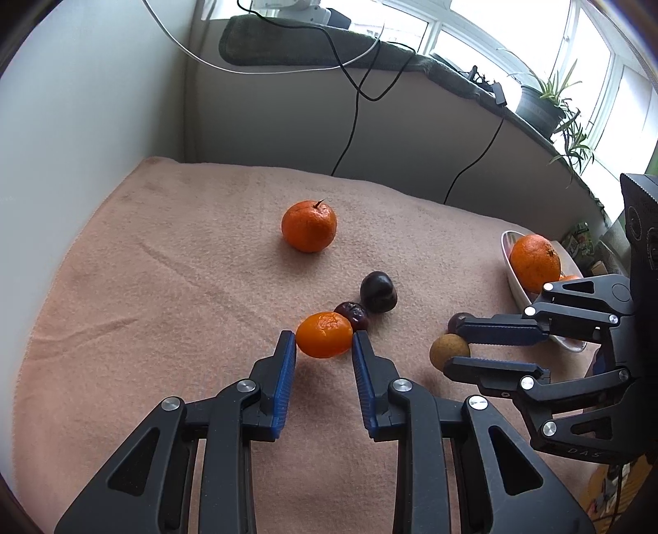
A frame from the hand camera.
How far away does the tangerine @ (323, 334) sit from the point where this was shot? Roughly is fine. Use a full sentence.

The tangerine @ (323, 334) has a depth from the camera of 5in.

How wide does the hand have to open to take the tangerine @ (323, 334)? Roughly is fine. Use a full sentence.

The width across the tangerine @ (323, 334) works out to 1in.

